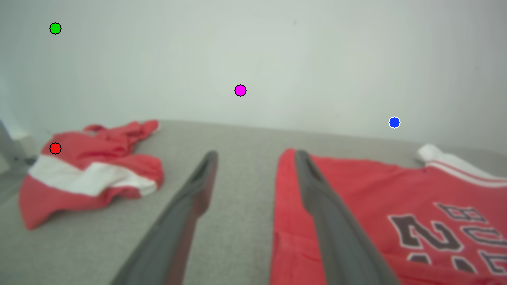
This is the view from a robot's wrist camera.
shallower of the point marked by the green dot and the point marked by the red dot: the point marked by the red dot
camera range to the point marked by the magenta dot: 594 millimeters
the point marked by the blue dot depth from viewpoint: 619 millimeters
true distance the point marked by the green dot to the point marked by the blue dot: 1099 millimeters
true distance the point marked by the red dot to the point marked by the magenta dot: 451 millimeters
